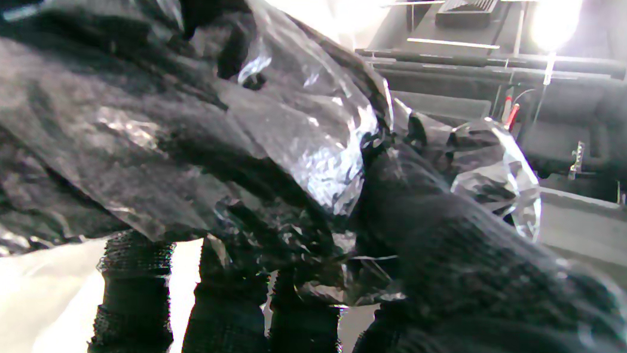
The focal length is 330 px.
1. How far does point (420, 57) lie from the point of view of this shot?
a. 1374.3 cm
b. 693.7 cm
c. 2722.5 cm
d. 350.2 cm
d
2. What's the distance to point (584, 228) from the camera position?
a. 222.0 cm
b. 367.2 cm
a
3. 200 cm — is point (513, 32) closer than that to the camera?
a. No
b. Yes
a
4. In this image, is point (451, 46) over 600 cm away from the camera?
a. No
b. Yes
a
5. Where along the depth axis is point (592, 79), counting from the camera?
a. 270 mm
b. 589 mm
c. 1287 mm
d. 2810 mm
d
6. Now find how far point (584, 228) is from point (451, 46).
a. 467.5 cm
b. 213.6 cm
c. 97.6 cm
b
